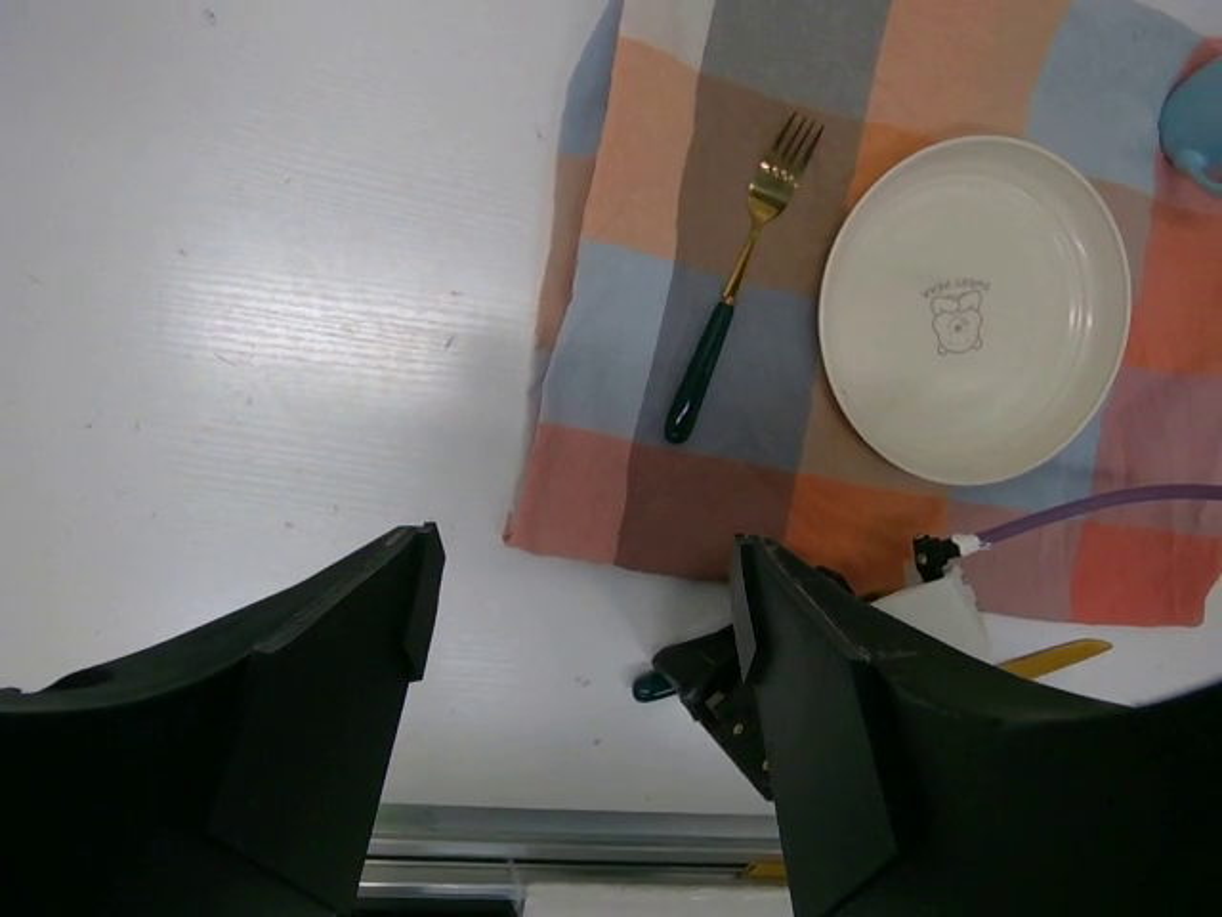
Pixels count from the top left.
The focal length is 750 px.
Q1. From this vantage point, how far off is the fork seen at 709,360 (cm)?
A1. ~42.6 cm.

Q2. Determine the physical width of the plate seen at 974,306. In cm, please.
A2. ~20.1 cm.

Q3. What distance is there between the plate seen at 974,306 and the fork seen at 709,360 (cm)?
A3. ~17.0 cm.

